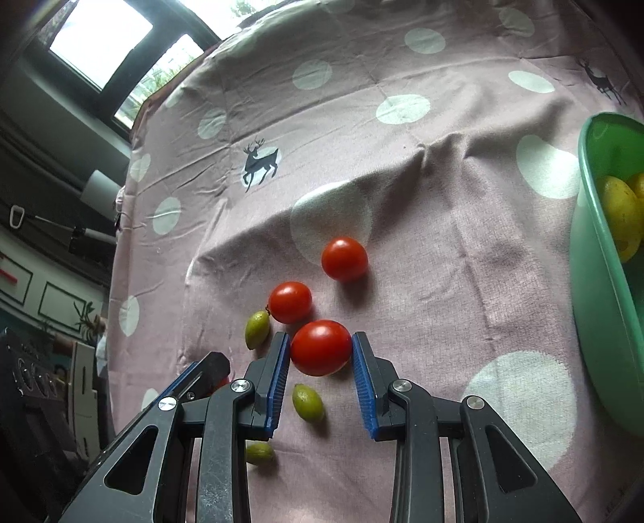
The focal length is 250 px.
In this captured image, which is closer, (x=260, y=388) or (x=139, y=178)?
(x=260, y=388)

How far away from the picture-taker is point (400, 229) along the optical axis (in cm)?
16.7

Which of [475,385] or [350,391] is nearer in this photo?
[475,385]

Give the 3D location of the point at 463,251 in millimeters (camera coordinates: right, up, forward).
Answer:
(85, 14, 129)

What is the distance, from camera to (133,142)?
41.5cm

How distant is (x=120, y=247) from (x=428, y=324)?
0.497m

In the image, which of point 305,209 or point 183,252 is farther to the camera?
point 183,252

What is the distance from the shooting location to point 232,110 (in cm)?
35.0

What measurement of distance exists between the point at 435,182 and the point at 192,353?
0.247 metres

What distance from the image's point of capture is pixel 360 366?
9.7 cm

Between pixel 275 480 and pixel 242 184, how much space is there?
1.107 feet

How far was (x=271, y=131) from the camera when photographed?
32.2cm

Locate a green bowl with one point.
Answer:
(596, 290)

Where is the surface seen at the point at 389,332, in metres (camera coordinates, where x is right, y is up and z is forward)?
(0.043, -0.036, 0.149)

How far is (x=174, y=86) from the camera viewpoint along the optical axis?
1.310 feet

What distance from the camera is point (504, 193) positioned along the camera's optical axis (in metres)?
0.114

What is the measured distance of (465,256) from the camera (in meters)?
0.126

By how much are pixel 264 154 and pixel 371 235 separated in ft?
0.744
